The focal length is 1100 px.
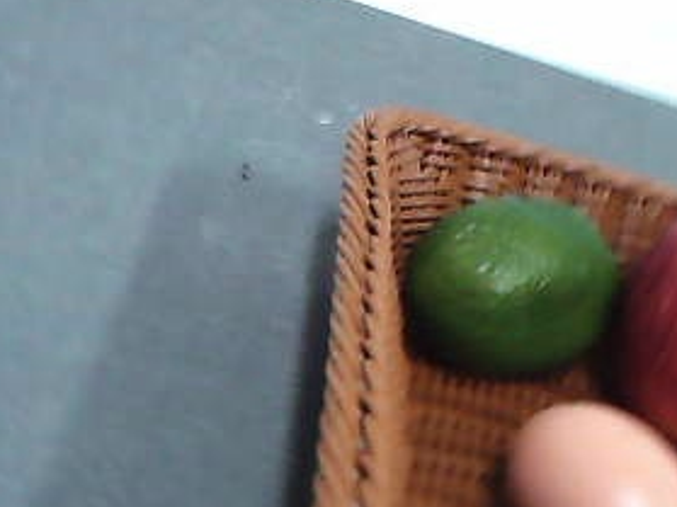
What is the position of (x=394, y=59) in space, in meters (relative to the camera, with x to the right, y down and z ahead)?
(0.033, -0.114, 0.655)

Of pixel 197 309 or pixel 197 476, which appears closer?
pixel 197 476

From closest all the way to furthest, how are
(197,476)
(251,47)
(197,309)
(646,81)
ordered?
(197,476), (197,309), (251,47), (646,81)

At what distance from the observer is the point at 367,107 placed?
575 millimetres

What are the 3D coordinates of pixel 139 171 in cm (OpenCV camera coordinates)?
(-7.9, -3.2, 44.3)

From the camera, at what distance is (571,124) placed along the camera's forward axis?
25.54 inches

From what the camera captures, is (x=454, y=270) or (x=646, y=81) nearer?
(x=454, y=270)

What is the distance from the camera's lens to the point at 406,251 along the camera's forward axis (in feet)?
1.299

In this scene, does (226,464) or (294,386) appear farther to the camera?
(294,386)

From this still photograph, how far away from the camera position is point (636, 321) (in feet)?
1.170

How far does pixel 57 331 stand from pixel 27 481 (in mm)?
67

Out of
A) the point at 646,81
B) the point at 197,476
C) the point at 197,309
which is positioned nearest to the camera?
the point at 197,476

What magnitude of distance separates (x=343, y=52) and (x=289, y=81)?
0.075m

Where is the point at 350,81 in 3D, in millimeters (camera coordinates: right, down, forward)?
(7, -93, 604)

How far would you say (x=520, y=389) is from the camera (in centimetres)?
36.8

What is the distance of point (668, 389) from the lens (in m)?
0.347

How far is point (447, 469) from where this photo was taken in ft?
1.058

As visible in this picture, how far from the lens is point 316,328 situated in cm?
38.3

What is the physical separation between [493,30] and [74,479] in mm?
515

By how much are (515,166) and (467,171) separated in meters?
0.018

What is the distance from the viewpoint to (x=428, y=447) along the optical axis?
12.87 inches

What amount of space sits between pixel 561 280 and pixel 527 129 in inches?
11.46

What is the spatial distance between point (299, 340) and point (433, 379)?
4.9 centimetres
